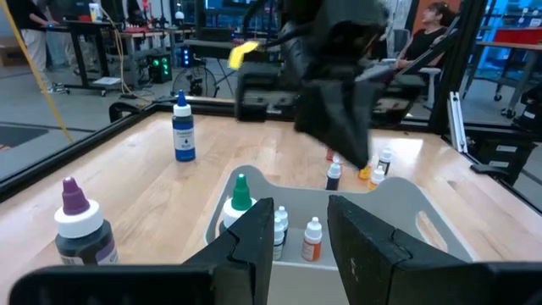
Prompt: I'm curious how long the blue bottle at (183, 128) is. (Unit: meters) Just the number.
Response: 0.116

Prompt: How wide do my fingers need to spread to hold the blue bottle at (183, 128), in meters? Just the number.
Response: 0.033

Prompt: distance from camera to the purple-capped bottle at (82, 224), in meters? Just the number.
Response: 0.182

